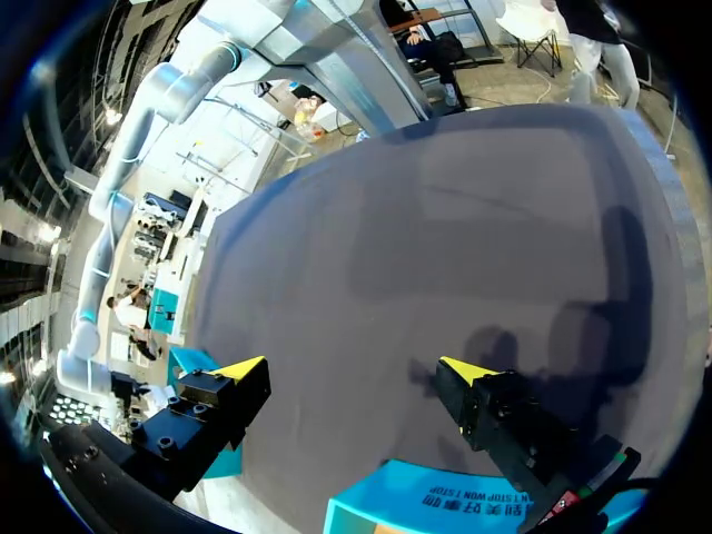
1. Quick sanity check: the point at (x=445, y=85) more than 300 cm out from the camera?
Nope
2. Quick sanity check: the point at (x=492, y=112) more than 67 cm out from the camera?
Nope
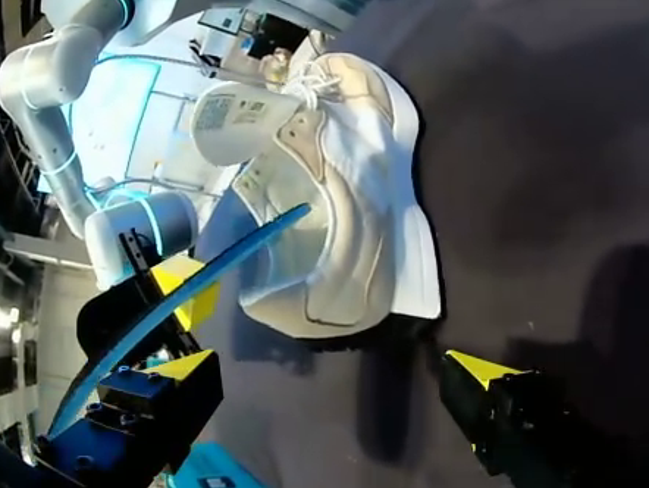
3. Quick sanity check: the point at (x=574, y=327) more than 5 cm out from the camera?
Yep
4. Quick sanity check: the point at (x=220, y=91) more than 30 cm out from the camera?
Nope
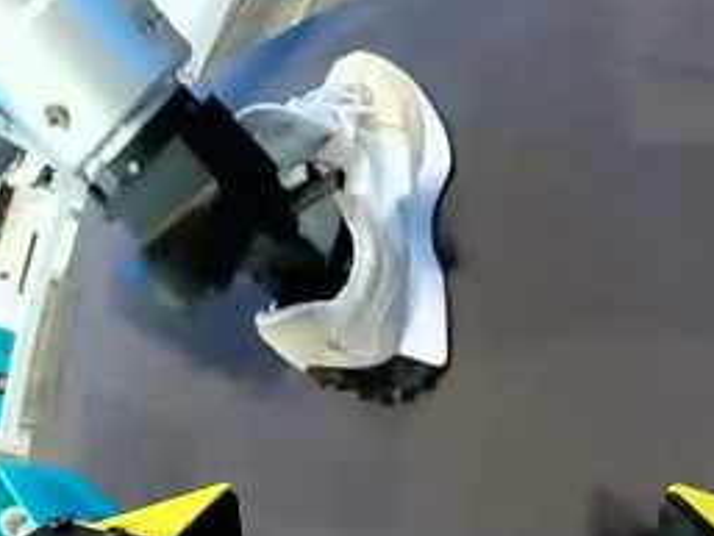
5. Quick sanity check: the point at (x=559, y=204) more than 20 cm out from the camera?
Yep
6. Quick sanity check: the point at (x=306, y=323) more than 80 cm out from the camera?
Nope
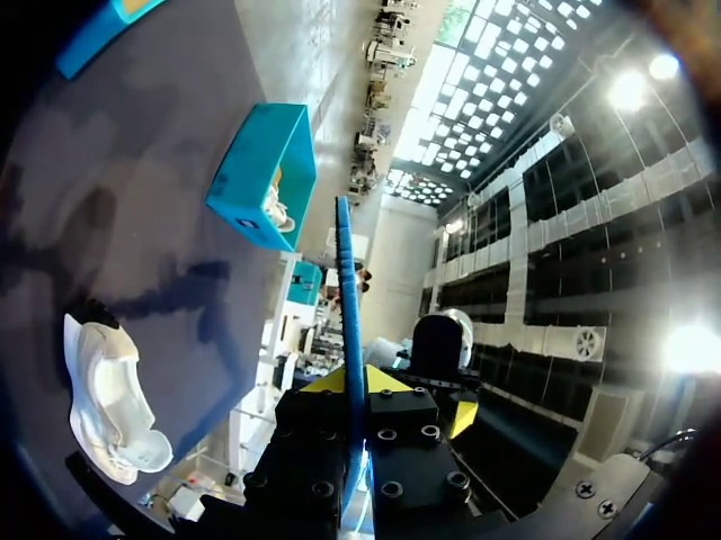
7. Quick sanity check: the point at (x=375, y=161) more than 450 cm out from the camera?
Yep
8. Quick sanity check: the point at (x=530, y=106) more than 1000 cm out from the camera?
Nope
